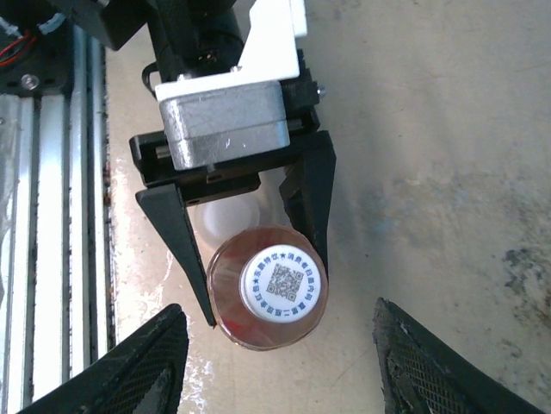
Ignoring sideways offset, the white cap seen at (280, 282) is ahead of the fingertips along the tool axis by 30mm.
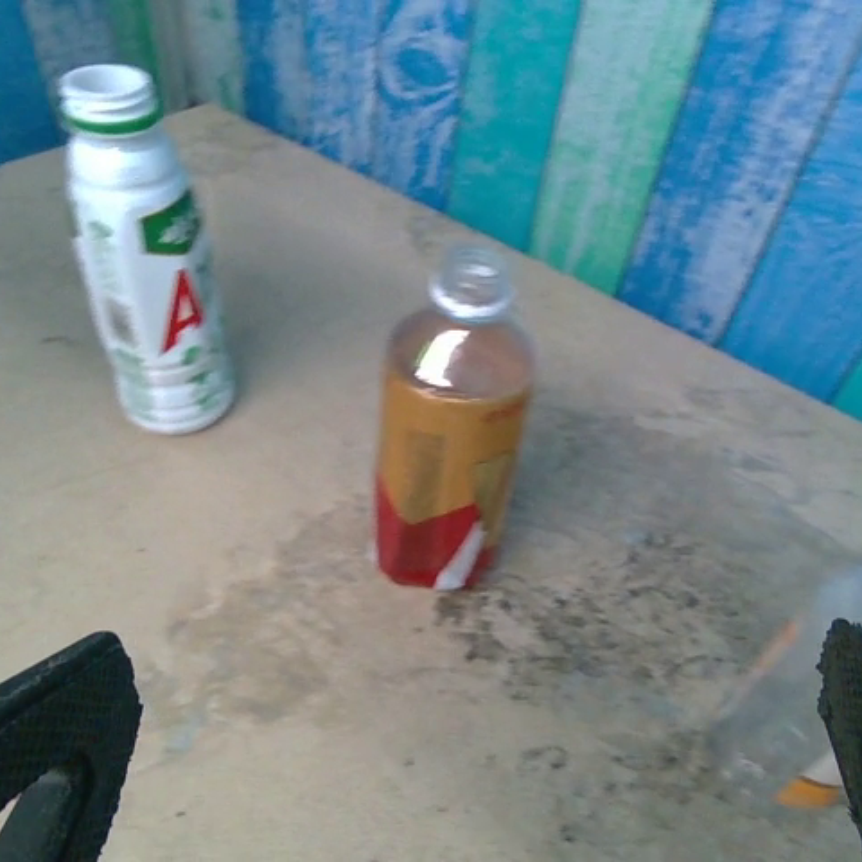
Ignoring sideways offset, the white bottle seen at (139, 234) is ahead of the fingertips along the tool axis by 267mm.
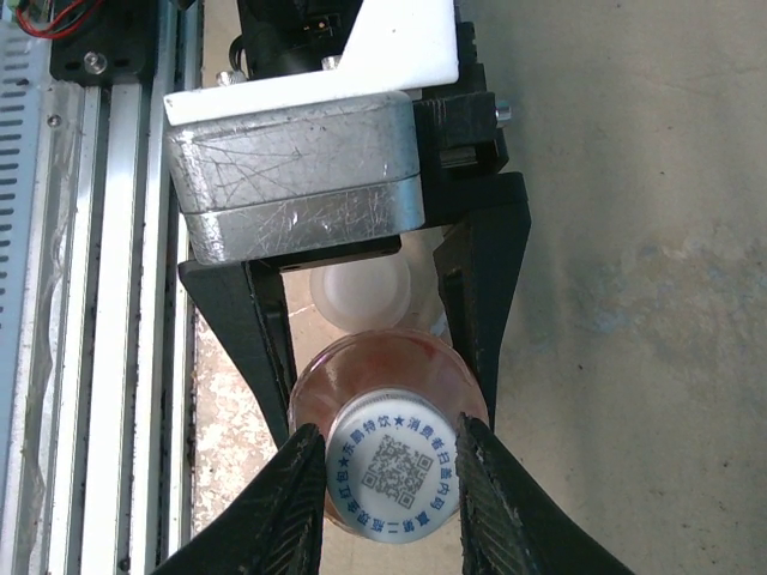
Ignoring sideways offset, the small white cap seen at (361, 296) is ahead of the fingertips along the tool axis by 178mm.
